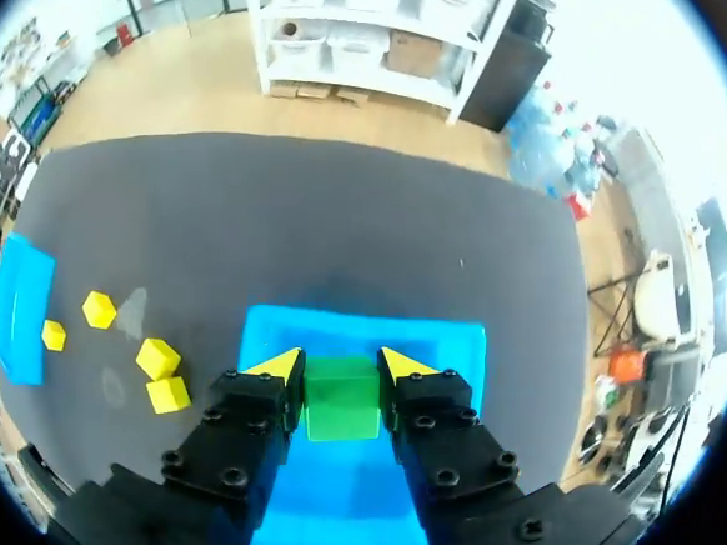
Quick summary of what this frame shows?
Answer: A black gripper with yellow tips holds a green cube above a blue tray on a dark grey table, with yellow cubes and another blue container to the left and a cluttered room behind.
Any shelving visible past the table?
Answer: Yes, a white shelf unit.
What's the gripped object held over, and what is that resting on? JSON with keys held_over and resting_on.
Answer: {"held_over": "blue tray", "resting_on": "dark grey table"}
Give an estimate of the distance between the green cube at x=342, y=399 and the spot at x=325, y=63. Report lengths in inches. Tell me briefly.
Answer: Somewhere around 58.2 inches.
